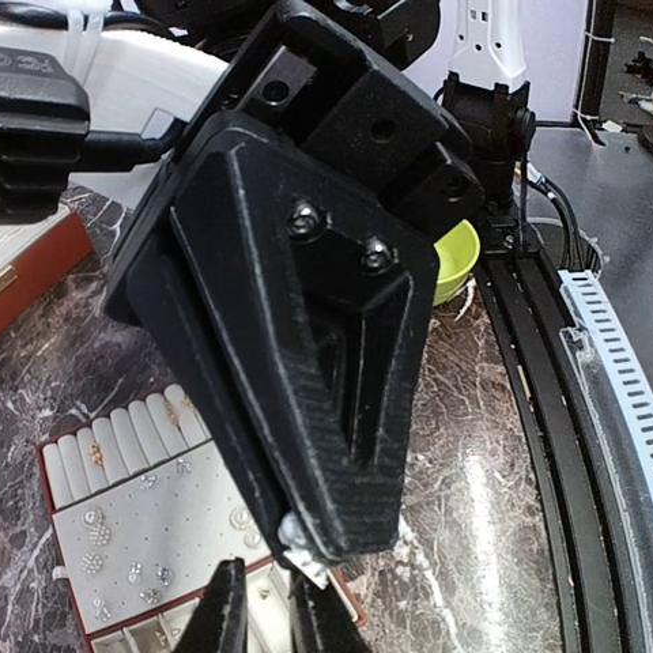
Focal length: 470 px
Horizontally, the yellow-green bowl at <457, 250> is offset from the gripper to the right.
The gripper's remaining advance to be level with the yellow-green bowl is 12 inches.
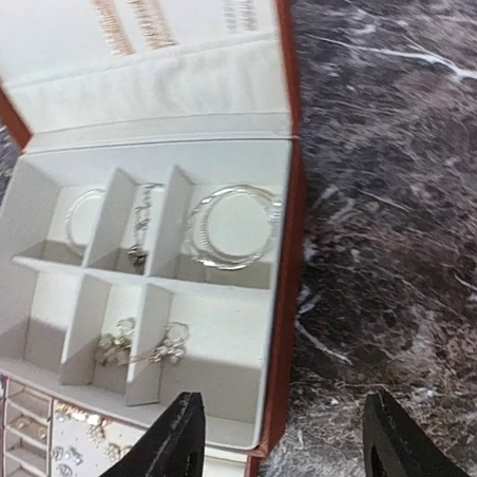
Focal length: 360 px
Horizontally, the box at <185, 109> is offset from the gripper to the left.
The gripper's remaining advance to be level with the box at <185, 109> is 6 inches.
